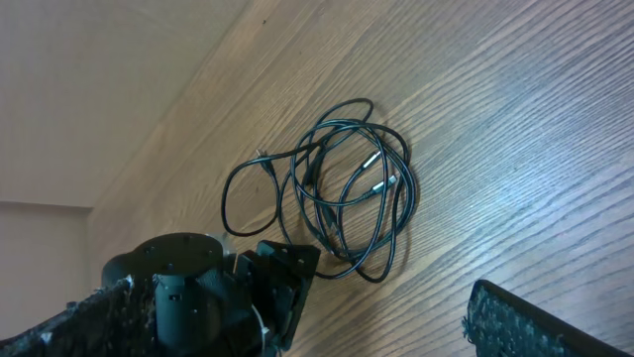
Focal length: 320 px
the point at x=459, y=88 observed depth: 33.7cm.
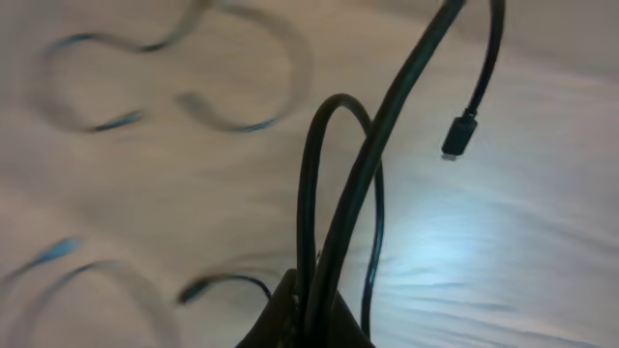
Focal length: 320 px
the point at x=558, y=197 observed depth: 30.4cm.
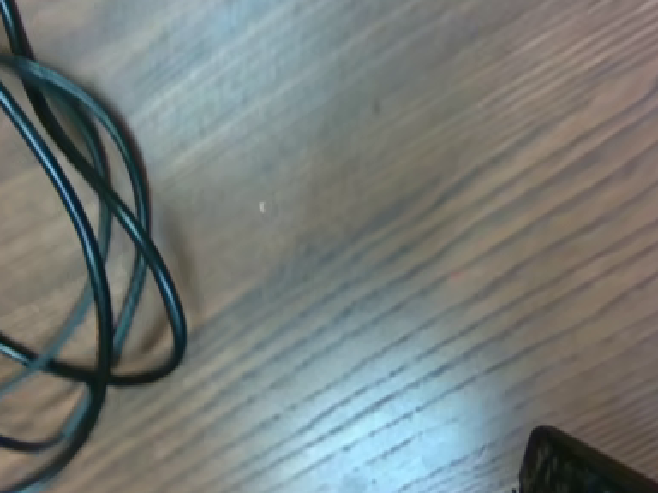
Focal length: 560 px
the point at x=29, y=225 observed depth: 19.4cm.
